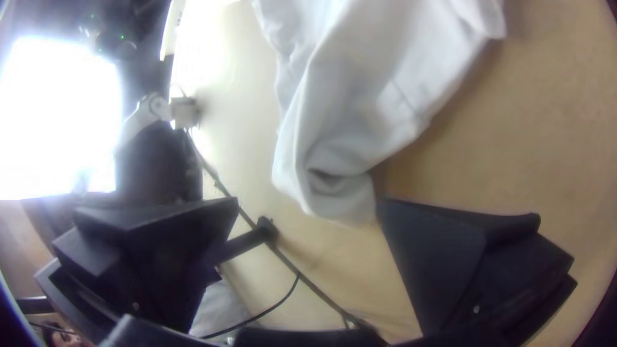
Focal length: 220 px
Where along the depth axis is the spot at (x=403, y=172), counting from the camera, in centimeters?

18.8 cm

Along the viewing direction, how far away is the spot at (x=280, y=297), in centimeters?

36.9 cm

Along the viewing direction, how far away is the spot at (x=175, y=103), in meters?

0.436 m

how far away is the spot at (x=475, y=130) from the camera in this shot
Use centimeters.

14.0 cm

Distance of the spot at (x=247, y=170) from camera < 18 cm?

nope

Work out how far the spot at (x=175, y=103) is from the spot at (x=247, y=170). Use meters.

0.262 m

